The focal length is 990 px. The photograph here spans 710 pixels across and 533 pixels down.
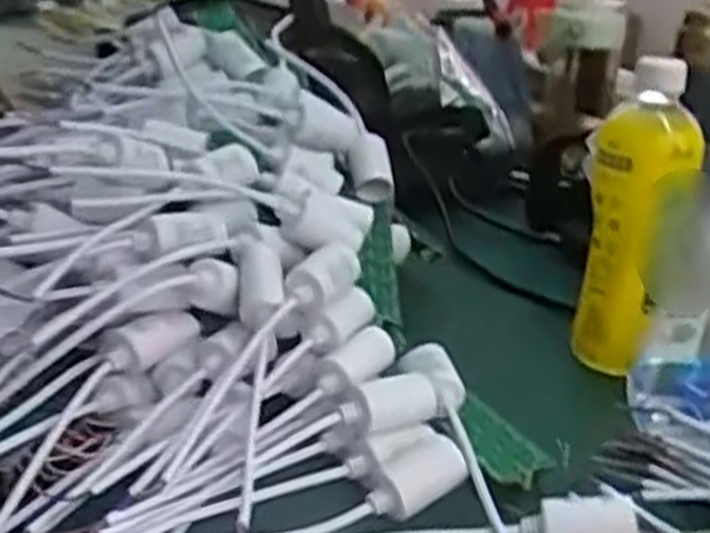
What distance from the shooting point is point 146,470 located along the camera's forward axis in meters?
0.497

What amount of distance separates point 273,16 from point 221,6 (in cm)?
4.1

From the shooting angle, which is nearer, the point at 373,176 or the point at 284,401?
the point at 284,401

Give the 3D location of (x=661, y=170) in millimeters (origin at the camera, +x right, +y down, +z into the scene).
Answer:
(184, -58, 590)

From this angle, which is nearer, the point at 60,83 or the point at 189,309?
the point at 189,309

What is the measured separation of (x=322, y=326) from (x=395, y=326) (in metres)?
0.064

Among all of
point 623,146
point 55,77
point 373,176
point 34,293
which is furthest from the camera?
point 55,77

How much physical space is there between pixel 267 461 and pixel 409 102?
0.587 m

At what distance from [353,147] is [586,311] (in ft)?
0.641

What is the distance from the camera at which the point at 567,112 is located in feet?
3.543

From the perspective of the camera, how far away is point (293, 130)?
67.1 cm

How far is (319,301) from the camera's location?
21.38 inches

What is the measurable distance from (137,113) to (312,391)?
267 mm

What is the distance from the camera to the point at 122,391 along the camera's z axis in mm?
563

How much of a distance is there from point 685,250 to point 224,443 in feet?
1.049

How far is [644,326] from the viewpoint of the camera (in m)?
0.616

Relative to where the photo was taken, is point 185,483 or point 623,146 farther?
point 623,146

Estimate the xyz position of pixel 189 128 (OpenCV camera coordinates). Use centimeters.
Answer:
(-11.3, -9.4, 67.4)

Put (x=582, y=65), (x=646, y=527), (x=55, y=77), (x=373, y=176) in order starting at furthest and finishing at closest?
(x=582, y=65)
(x=55, y=77)
(x=373, y=176)
(x=646, y=527)

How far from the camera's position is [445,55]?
1.002 metres

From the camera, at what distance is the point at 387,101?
1002 mm

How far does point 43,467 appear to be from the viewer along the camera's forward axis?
51.9cm

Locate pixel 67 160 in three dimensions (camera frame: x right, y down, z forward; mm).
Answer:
(-167, -62, 574)
